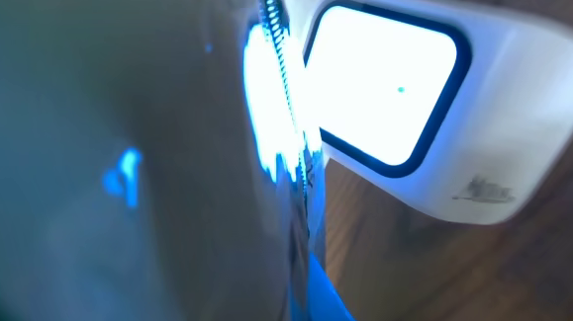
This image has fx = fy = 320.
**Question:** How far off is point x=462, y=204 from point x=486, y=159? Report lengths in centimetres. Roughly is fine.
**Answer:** 2 centimetres or so.

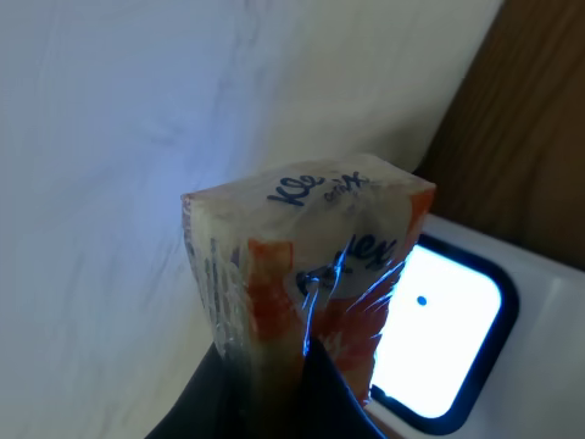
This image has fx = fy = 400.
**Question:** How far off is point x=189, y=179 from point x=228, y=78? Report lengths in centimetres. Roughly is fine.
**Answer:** 5 centimetres or so.

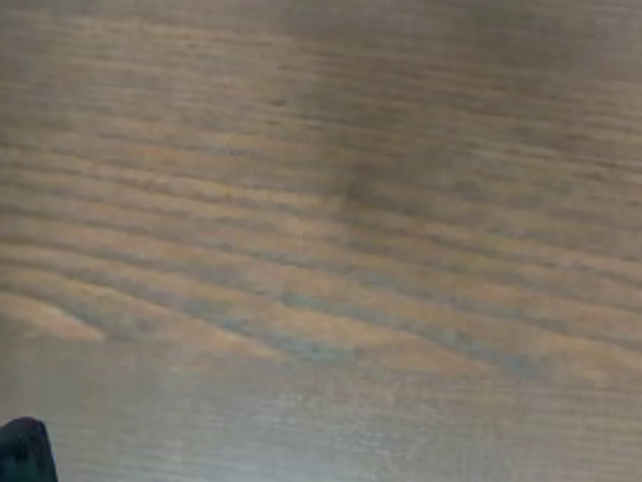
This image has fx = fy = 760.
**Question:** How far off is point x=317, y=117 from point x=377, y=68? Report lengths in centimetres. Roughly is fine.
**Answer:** 4 centimetres or so.

